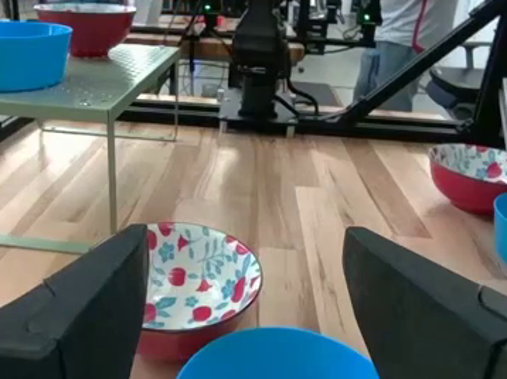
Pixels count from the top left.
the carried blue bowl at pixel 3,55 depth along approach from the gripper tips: 27.1 cm
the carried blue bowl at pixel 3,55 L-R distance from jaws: Left: 17.6 cm
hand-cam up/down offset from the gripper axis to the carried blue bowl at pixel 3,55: Up: 1.8 cm
